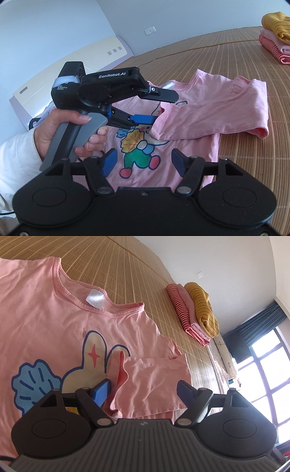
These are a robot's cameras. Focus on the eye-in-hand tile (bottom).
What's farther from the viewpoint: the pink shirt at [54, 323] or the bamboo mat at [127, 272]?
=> That's the bamboo mat.
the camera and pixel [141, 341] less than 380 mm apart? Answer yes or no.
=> Yes.
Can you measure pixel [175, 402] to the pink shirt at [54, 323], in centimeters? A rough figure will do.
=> Best guess: 22 cm.
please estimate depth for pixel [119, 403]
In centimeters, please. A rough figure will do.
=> Pixel [119, 403] sits about 16 cm away.
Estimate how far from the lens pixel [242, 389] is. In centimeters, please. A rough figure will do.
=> 271 cm.
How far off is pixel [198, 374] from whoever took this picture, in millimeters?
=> It's 389 mm away.
